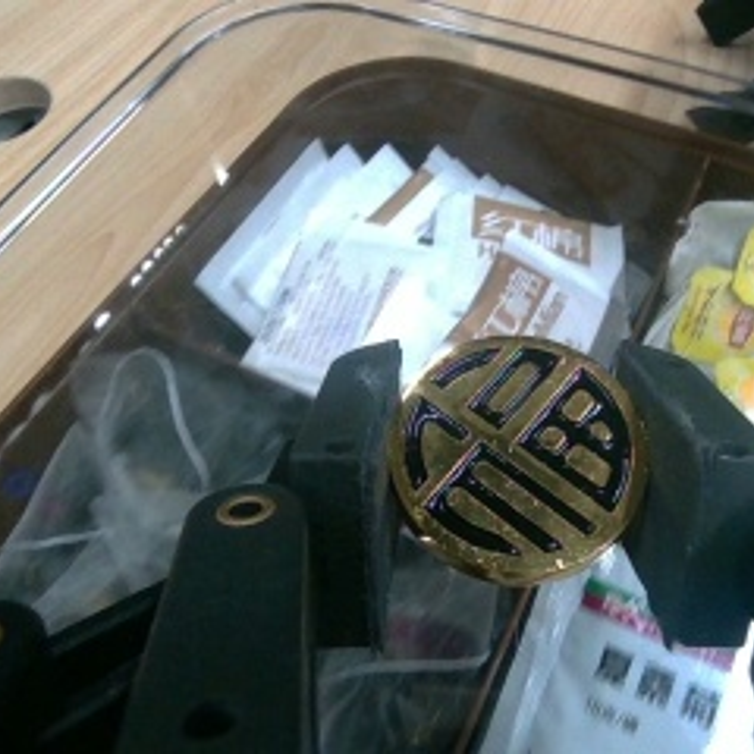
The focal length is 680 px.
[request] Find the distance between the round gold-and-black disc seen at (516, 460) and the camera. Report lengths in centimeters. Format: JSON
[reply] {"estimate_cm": 9.1}
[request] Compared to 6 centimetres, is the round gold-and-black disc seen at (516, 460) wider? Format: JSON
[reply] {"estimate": false}
